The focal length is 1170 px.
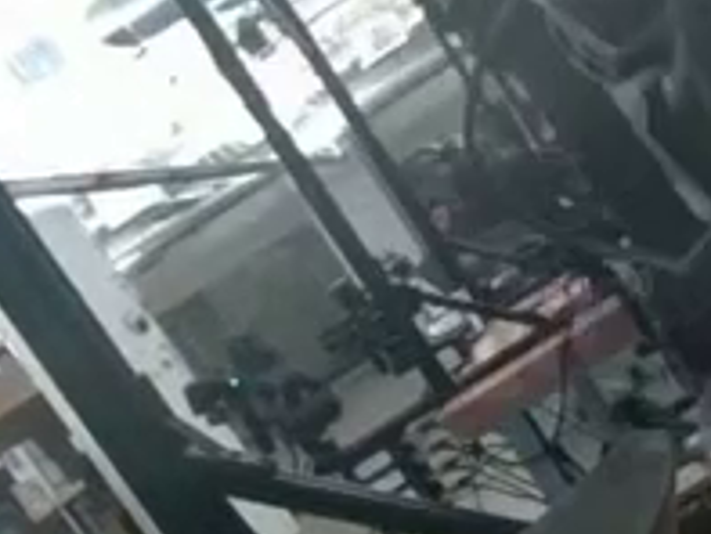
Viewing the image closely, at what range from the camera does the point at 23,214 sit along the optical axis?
0.821 meters

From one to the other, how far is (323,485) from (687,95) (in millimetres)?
421

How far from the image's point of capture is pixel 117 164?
4.830 meters

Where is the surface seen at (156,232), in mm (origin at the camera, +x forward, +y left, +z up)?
(4881, 728, 132)

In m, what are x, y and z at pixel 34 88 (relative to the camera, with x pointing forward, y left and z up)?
(4.822, 1.151, 0.669)

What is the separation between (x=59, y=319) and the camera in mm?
804

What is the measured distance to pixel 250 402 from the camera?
7.187 feet

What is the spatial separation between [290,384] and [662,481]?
6.436 ft

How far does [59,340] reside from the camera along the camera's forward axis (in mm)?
804

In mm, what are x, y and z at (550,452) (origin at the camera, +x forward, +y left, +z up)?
(1986, -335, -319)

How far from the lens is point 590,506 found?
83 mm

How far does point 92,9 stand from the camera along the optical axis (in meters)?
4.754

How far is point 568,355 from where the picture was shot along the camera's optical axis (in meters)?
1.935

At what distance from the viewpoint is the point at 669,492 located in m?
0.087
